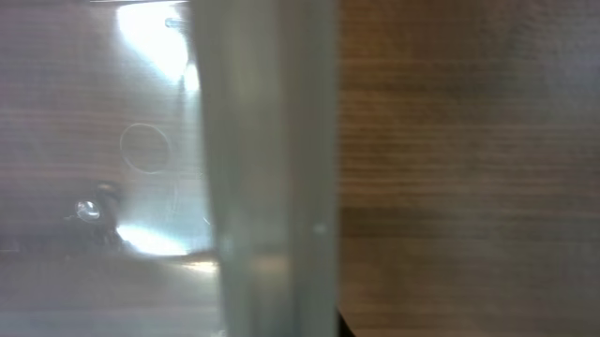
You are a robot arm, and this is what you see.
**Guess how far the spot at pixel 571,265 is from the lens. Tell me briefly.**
Around 14.6 centimetres.

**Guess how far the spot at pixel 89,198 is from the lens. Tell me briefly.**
Around 13.8 centimetres.

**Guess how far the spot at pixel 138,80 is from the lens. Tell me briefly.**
Around 11.2 centimetres.

